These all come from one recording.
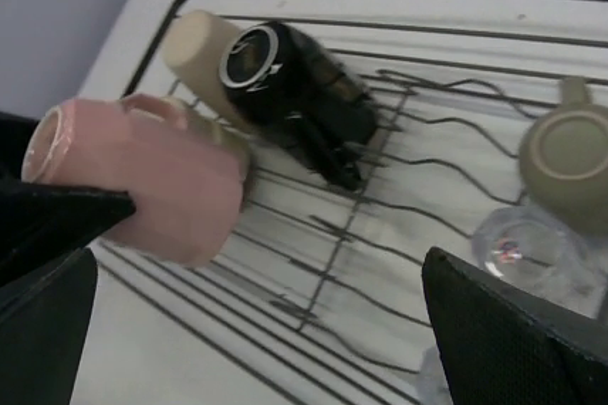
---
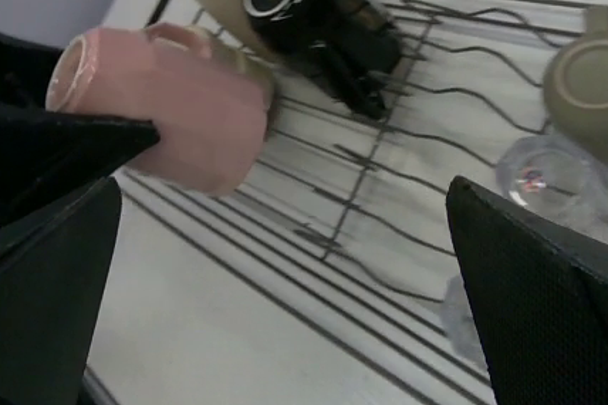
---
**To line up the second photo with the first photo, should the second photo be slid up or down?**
Down.

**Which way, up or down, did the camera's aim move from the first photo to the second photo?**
Down.

